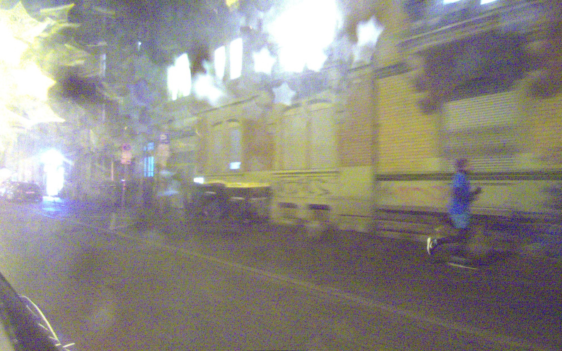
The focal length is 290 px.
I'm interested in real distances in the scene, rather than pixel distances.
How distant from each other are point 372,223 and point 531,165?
3345 millimetres

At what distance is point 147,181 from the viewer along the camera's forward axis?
1670cm

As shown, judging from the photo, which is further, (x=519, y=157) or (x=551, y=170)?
(x=519, y=157)

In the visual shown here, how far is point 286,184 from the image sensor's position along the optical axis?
31.0ft

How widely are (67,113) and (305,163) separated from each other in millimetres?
26542

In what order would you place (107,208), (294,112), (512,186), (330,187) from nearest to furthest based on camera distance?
(512,186) → (330,187) → (294,112) → (107,208)

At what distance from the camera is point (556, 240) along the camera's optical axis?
201 inches

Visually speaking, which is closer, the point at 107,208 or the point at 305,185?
the point at 305,185

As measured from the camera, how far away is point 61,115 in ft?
92.6

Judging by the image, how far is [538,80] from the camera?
5.32 metres

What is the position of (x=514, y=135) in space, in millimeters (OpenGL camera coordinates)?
(4794, 762, -5896)

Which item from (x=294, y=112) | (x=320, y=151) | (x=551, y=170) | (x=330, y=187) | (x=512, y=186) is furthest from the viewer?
(x=294, y=112)

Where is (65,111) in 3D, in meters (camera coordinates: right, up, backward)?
(-18.85, 5.45, -26.07)

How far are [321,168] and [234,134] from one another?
4469 mm

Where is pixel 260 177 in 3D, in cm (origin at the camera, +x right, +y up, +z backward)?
(-59, -9, -1025)

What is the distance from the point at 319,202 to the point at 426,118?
137 inches

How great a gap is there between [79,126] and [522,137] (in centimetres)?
2880

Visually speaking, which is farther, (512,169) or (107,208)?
(107,208)

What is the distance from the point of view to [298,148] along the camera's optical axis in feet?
30.6

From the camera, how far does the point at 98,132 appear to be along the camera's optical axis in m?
21.6

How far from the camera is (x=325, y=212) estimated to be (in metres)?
8.51

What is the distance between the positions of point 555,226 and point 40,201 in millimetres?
28762

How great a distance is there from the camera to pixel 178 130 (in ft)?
46.3
